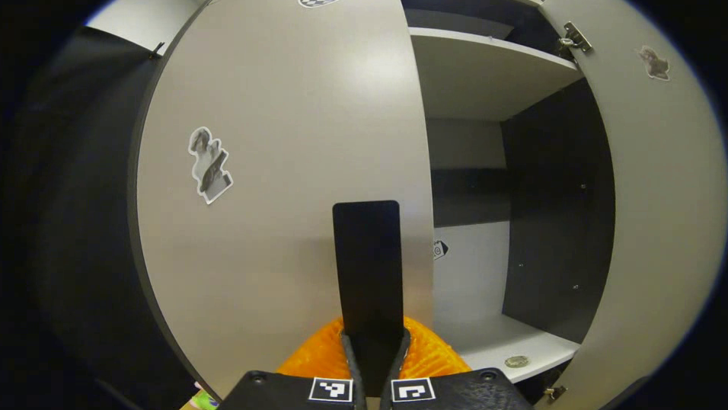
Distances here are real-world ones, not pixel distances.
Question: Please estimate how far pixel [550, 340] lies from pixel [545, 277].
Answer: 119 mm

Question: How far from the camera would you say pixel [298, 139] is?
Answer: 157 mm

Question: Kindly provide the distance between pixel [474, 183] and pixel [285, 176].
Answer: 368 mm

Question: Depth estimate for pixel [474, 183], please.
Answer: 420 mm

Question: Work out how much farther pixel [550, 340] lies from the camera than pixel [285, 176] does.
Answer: 72 mm

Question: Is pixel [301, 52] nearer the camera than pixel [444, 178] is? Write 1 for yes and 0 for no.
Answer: 1

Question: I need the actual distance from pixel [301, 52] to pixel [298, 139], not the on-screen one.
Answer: 90 mm

